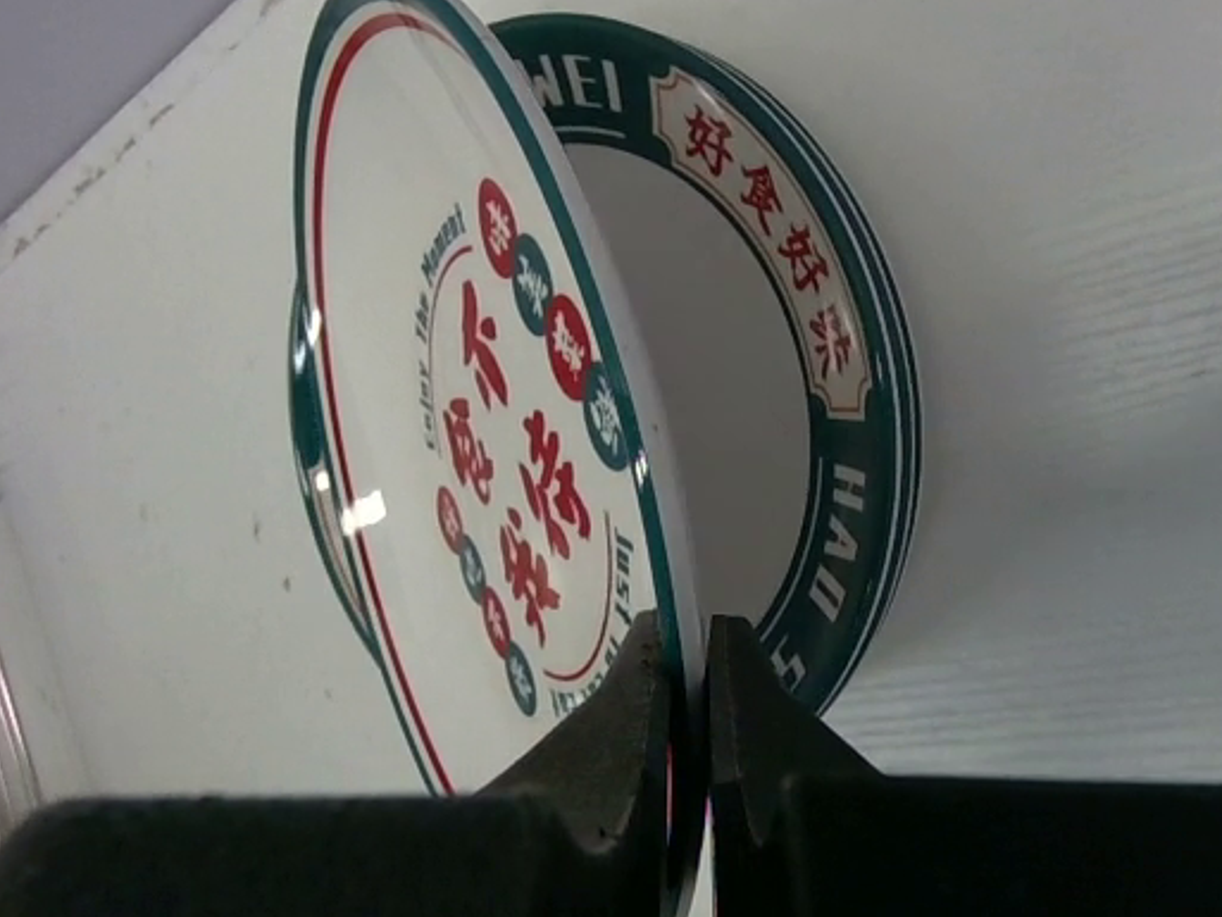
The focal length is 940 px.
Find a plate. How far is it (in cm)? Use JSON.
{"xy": [768, 308], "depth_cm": 20.4}
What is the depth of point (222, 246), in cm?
35.9
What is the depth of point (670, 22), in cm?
23.6
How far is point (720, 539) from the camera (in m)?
0.217
